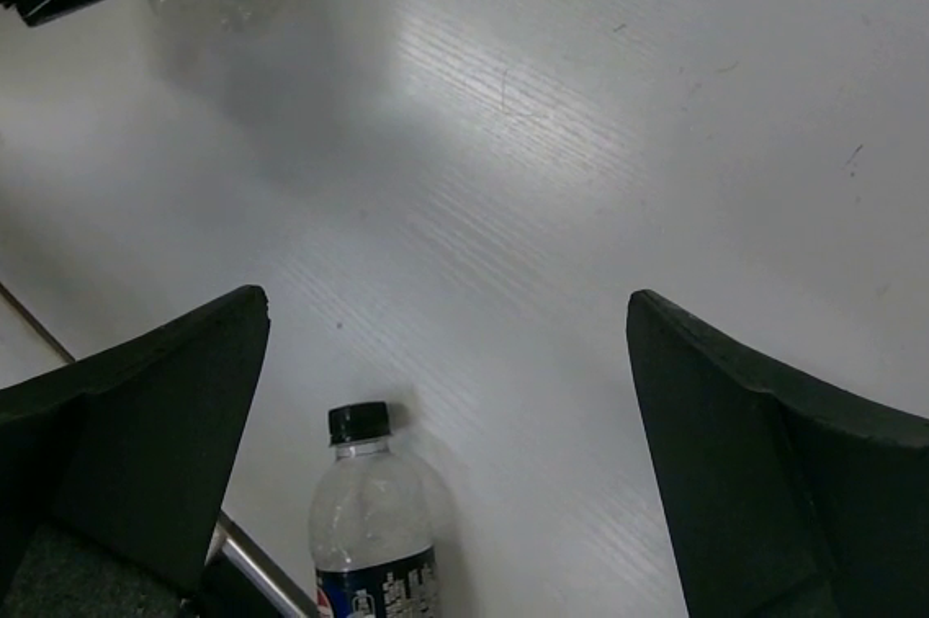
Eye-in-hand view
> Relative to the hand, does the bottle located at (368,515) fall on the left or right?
left
